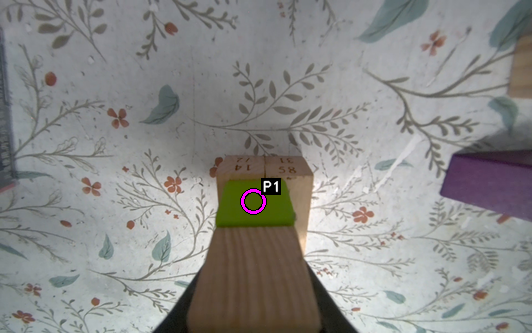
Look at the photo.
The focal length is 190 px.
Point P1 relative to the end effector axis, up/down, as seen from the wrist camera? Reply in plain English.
A correction of 0.04 m up.
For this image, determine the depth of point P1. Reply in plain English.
I'd say 0.08 m.
